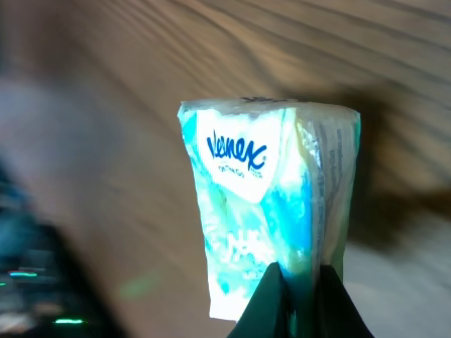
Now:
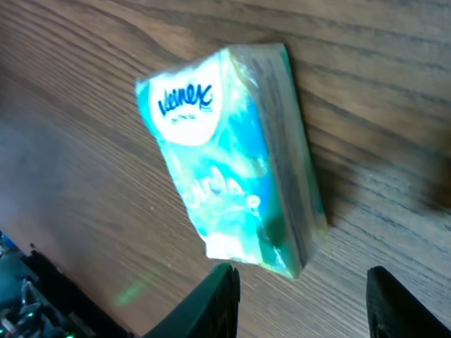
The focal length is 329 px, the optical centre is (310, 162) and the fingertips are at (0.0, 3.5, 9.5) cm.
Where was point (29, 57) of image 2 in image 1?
[114, 44]
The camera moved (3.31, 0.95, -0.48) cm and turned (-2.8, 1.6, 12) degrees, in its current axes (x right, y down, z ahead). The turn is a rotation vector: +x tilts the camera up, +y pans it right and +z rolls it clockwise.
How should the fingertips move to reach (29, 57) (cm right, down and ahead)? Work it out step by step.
Match in image 1: (114, 44)
Lens distortion: small
With the camera's turn undone = (114, 44) rotated by (2.8, -1.6, -12) degrees = (75, 69)
Shift in x = 75 - 29 = 46 px
Pixels from centre = 75 - 310 = -235 px
Depth = (focal length · move right - pixels from centre · move ahead) / shift = (329 · 3.31 - (-235) · (-0.48)) / 46 = (1088.99 - 112.8) / 46 = 976.19 / 46 = 21.2 cm
Right of the camera ≈ -18.4 cm
Down from the camera ≈ -6.9 cm
Offset = (right, down, depth) - fingertips = (-18.4, -6.9, 21.2) - (0.0, 3.5, 9.5) = (-18.4, -10.4, 11.7) cm
Between the fingers? no
